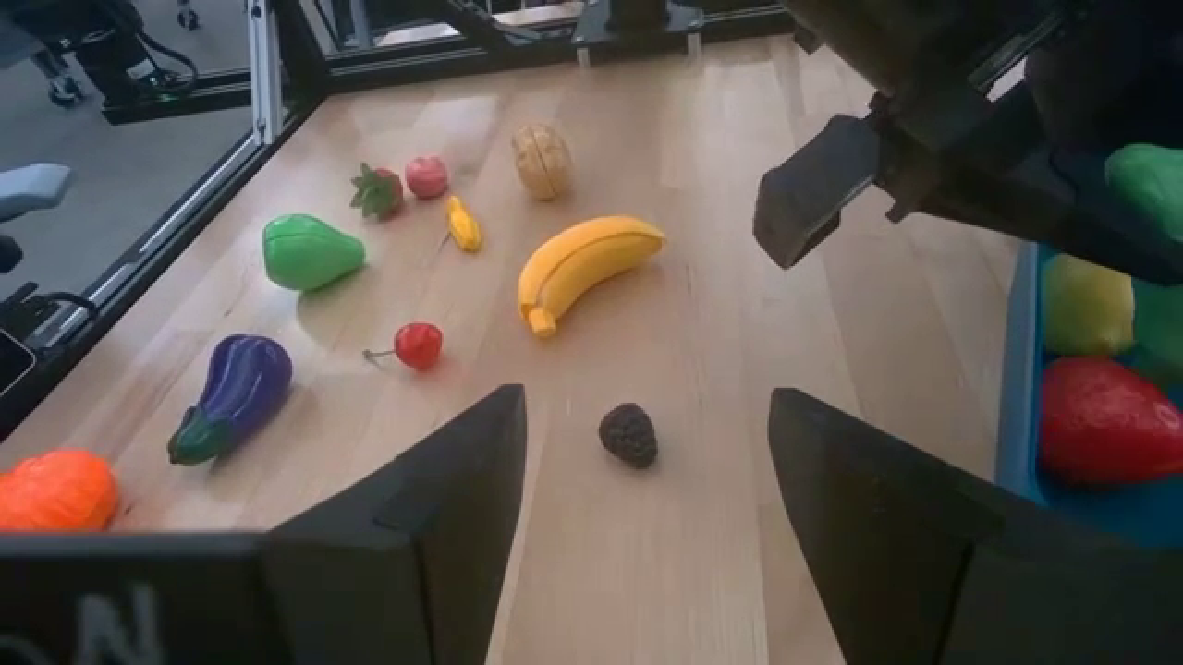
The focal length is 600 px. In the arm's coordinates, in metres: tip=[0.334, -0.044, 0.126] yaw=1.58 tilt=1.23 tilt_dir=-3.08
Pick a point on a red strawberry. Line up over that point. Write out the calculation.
Red strawberry: pixel (1111, 422)
Spot straight below the gripper: below the image
Error right in the image: about 0.153 m
Error up in the image: about 0.061 m
Image right, in the arm's axes = (cos(yaw), sin(yaw)) = (cos(1.58), sin(1.58)) = (-0.009, 1.000)
Image up, in the arm's axes = (-sin(yaw), cos(yaw)) = (-1.000, -0.009)
Move = error right * image right + error up * image up = 0.153 * (-0.009, 1.000) + 0.061 * (-1.000, -0.009) = (-0.062, 0.152) m
New position = tip + move = (0.334, -0.044) + (-0.062, 0.152) = (0.272, 0.108) m
Distance to move = sqrt((-0.062)^2 + 0.152^2) = 0.164 m
Lined up already (within 0.02 m)? 0.164 >= 0.02, so no
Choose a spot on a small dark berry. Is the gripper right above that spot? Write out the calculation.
Small dark berry: pixel (625, 425)
Spot straight below the gripper: below the image
Error right in the image: about -0.013 m
Error up in the image: about 0.098 m
Image right, in the arm's axes = (cos(yaw), sin(yaw)) = (cos(1.58), sin(1.58)) = (-0.009, 1.000)
Image up, in the arm's axes = (-sin(yaw), cos(yaw)) = (-1.000, -0.009)
Move = error right * image right + error up * image up = -0.013 * (-0.009, 1.000) + 0.098 * (-1.000, -0.009) = (-0.098, -0.014) m
New position = tip + move = (0.334, -0.044) + (-0.098, -0.014) = (0.236, -0.058) m
Distance to move = sqrt((-0.098)^2 + (-0.014)^2) = 0.099 m
Lined up (within 0.02 m)? 0.099 >= 0.02, so no
